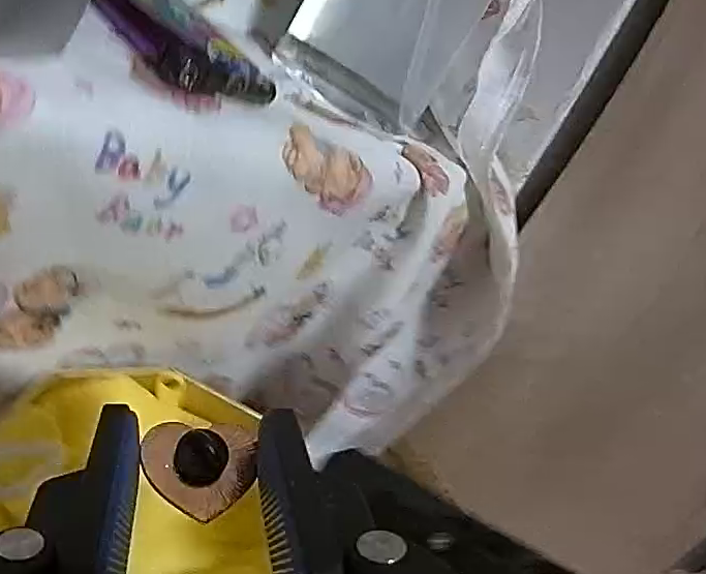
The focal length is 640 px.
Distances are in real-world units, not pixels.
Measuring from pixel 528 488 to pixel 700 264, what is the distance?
159 mm

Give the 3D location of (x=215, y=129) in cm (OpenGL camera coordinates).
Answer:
(-3.7, 4.4, -16.9)

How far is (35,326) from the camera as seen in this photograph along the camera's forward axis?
0.175 m

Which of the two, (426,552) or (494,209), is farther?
(494,209)

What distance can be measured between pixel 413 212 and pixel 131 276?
0.423 feet

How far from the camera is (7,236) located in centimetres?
14.1

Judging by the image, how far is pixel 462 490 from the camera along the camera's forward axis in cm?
38.0

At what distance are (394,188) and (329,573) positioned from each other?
18.5 cm

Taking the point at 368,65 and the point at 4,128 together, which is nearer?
the point at 4,128

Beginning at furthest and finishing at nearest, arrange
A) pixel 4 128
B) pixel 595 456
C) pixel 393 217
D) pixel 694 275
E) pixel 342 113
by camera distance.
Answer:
pixel 595 456 > pixel 694 275 > pixel 393 217 > pixel 342 113 > pixel 4 128

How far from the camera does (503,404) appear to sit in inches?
14.35

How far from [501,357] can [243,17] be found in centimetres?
23.2

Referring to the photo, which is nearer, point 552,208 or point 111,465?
point 111,465

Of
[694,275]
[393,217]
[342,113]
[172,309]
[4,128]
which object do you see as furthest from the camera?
[694,275]

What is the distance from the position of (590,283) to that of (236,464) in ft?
0.852

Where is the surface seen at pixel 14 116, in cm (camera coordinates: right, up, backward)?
(-7.1, 3.7, -11.9)

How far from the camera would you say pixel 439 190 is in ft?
0.869

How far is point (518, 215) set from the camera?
0.362 m

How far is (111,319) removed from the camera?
0.195 meters

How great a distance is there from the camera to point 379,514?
0.504 feet

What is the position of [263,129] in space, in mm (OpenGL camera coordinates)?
(-26, 47, -187)

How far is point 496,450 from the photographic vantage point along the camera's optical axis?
368 millimetres

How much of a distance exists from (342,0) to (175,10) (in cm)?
7.4
